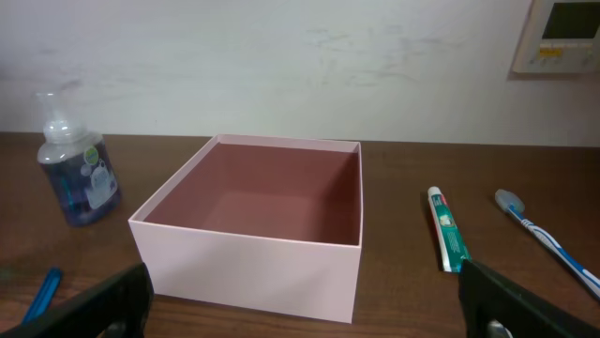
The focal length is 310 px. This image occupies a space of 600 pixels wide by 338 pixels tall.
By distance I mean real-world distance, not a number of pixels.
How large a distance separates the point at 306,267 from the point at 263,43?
1.456ft

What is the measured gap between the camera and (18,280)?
314 millimetres

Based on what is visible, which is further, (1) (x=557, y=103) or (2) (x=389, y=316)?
(1) (x=557, y=103)

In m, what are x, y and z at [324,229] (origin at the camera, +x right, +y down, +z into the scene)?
(0.034, 0.077, 0.381)

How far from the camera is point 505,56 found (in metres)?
0.525

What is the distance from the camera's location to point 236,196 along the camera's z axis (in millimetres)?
445

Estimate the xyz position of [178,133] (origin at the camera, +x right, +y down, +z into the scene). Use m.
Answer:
(-0.259, -0.074, 0.662)

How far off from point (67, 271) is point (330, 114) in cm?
47.6

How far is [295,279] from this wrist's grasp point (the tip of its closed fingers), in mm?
158

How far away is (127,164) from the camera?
0.540m

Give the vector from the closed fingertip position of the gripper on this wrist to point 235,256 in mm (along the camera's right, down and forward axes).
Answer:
(-49, 36, 149)

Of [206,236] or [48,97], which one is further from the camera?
[48,97]

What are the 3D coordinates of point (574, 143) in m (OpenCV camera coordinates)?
(0.545, -0.048, 0.593)

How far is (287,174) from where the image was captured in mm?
423

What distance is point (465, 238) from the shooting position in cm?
36.6

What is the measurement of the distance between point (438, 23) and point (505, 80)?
0.546ft

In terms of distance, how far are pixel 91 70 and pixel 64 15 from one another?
0.332 ft

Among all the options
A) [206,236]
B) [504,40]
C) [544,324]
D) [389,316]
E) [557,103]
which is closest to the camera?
[544,324]

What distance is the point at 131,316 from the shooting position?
0.085 m

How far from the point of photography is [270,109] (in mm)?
615

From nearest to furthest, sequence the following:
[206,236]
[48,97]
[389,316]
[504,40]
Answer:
[206,236] → [389,316] → [48,97] → [504,40]

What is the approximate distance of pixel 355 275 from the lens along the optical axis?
230 mm

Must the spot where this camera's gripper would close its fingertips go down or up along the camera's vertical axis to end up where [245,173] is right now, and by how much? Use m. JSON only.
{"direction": "up", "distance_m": 0.027}

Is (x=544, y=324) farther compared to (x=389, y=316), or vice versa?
(x=389, y=316)

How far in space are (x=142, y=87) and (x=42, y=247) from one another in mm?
365

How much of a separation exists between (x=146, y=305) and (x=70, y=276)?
305 millimetres

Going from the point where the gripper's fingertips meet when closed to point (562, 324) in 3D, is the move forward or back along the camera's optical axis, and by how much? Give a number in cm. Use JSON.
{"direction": "back", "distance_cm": 3.5}
